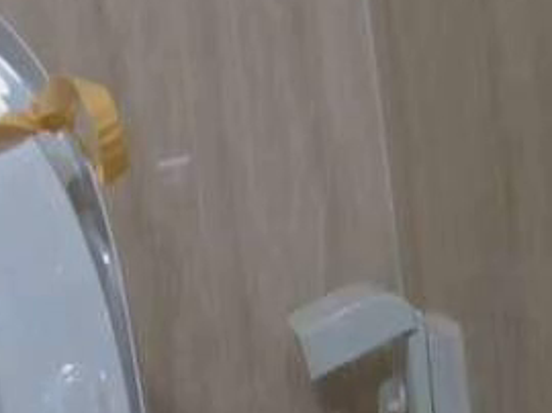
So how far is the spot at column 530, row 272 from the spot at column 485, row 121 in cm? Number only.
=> 10.3
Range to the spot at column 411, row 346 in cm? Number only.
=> 62.2
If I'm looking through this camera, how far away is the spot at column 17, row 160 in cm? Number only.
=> 43.6
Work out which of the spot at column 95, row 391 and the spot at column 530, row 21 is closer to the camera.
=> spot at column 95, row 391
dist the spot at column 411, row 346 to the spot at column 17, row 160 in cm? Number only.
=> 37.2
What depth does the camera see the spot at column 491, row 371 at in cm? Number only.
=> 58.3
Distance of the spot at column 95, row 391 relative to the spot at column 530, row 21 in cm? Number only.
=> 35.4
